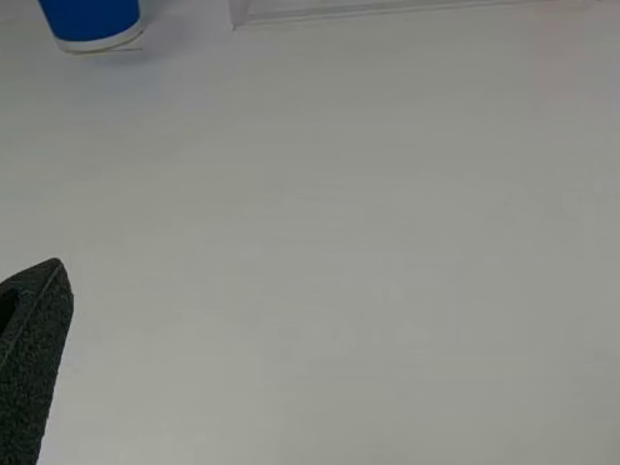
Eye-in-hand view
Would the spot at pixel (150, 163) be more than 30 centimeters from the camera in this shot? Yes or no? Yes
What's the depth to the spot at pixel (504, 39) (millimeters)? ~490 millimeters
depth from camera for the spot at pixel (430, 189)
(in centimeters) ~37.3 centimeters
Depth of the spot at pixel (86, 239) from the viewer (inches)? ~14.7 inches
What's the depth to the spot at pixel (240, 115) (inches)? ~17.8 inches
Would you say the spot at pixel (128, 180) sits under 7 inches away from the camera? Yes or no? No
